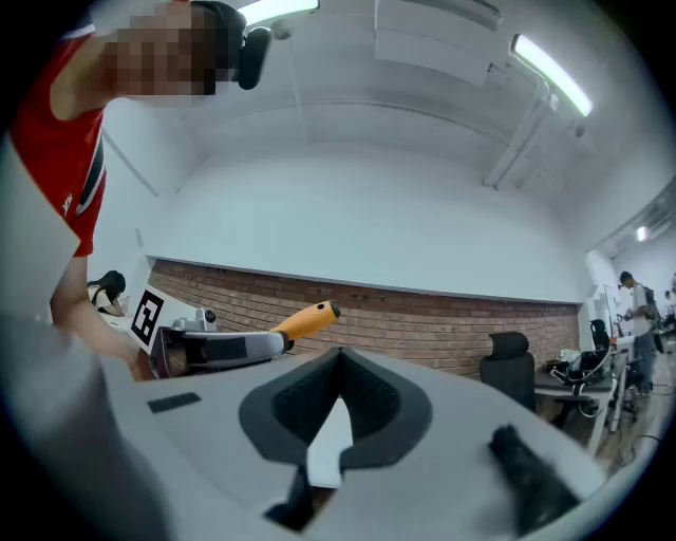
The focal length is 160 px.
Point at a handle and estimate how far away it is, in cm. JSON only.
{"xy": [311, 320], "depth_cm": 15.2}
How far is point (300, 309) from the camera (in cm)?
105.4
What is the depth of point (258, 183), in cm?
135.4
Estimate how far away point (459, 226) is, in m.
1.128
